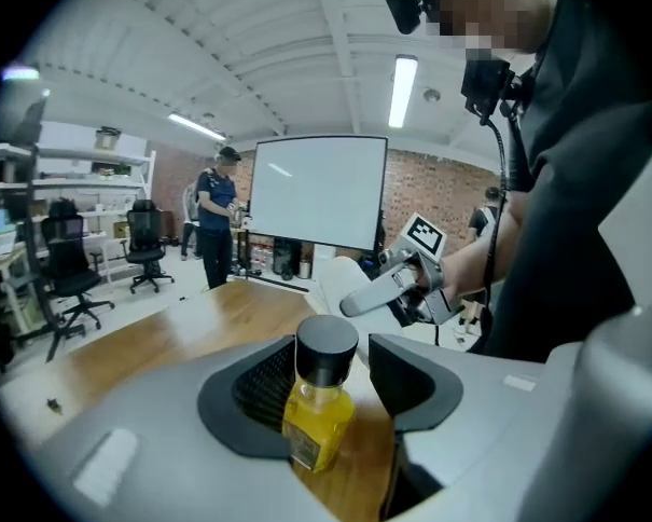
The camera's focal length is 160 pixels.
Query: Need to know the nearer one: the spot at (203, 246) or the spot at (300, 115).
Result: The spot at (203, 246).
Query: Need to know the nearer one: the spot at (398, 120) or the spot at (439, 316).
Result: The spot at (439, 316).
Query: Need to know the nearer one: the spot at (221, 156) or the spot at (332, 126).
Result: The spot at (221, 156).
